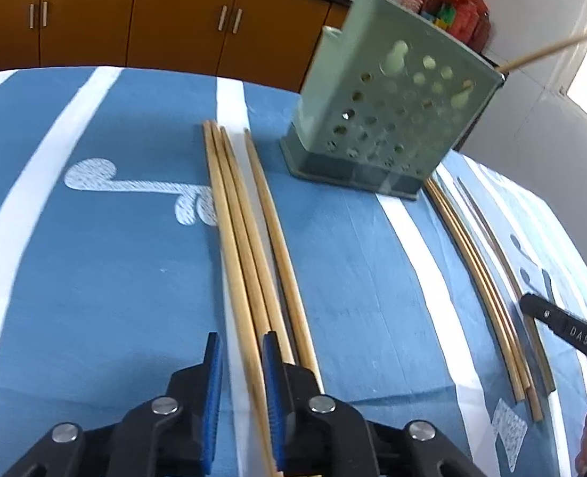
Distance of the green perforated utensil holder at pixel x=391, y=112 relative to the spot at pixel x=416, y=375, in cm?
About 17.1 cm.

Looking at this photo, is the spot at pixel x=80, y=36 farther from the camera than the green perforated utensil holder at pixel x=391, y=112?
Yes.

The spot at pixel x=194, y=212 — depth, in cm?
About 18.2 cm.

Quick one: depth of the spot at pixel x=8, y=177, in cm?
About 14.6 cm.

